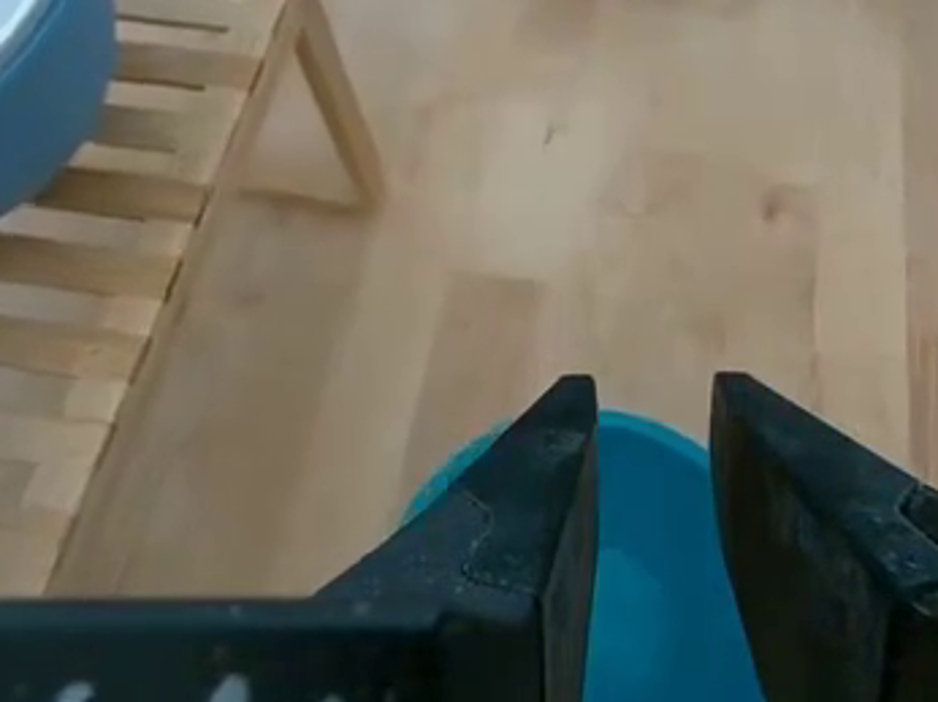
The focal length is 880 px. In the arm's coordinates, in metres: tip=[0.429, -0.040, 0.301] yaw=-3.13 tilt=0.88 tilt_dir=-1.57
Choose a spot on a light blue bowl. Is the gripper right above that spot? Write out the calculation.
Light blue bowl: at (670, 681)
Spot straight below the gripper: (597, 678)
Offset right in the picture ≈ 0.030 m
Offset up in the picture ≈ -0.002 m
Picture right, in the arm's axes = (cos(yaw), sin(yaw)) = (cos(-3.13), sin(-3.13)) = (-1.000, -0.012)
Picture up, in the arm's axes = (-sin(yaw), cos(yaw)) = (0.012, -1.000)
Move = offset right · picture right + offset up · picture up = 0.030 · (-1.000, -0.012) + (-0.002) · (0.012, -1.000) = (-0.030, 0.002) m
Goal = tip + move = (0.429, -0.040) + (-0.030, 0.002) = (0.399, -0.038) m
Distance to move = √((-0.030)² + 0.002²) = 0.030 m
Lined up (within 0.02 m)? 0.030 ≥ 0.02, so no
